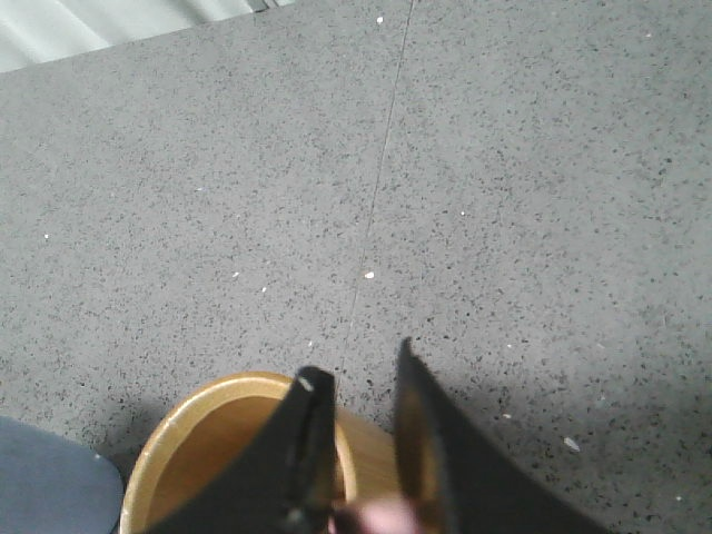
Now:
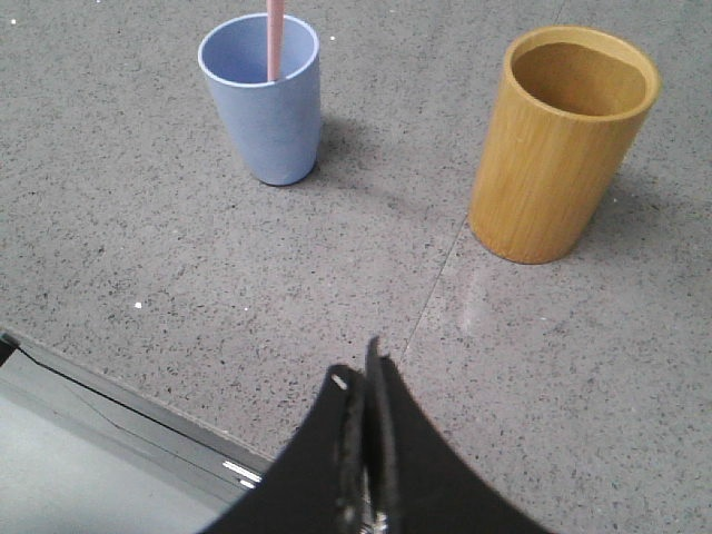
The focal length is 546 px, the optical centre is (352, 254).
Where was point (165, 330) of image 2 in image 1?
out of view
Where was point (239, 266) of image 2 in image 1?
out of view
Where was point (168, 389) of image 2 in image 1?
out of view
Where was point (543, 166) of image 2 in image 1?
out of view
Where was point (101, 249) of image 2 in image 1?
out of view
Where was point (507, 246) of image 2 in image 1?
out of view
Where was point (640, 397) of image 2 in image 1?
out of view
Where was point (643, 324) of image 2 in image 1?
out of view
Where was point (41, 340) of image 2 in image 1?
out of view
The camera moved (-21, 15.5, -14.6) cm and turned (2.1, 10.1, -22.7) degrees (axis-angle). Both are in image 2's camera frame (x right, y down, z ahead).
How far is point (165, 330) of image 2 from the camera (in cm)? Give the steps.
In image 1: out of view, so can't triangulate
Estimated depth ~ 36.1 cm
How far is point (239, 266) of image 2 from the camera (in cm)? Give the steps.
In image 1: out of view, so can't triangulate
Estimated depth ~ 38.9 cm
